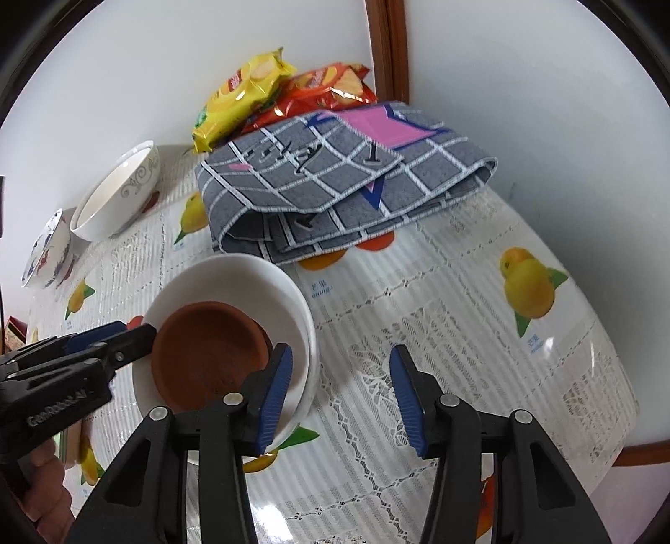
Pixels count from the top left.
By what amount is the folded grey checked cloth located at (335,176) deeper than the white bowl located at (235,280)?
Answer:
Close to 6.3cm.
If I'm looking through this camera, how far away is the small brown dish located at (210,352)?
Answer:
Maybe 13.3cm.
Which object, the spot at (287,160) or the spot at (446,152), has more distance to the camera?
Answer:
Looks like the spot at (287,160).
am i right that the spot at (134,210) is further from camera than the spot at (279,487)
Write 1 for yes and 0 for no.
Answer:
1
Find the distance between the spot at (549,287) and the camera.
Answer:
Somewhere near 16.6cm.
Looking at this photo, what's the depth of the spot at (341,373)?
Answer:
It's roughly 16.3cm from the lens.
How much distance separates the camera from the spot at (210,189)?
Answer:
It's about 18.7cm away.
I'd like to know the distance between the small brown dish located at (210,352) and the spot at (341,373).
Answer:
Approximately 8.4cm.
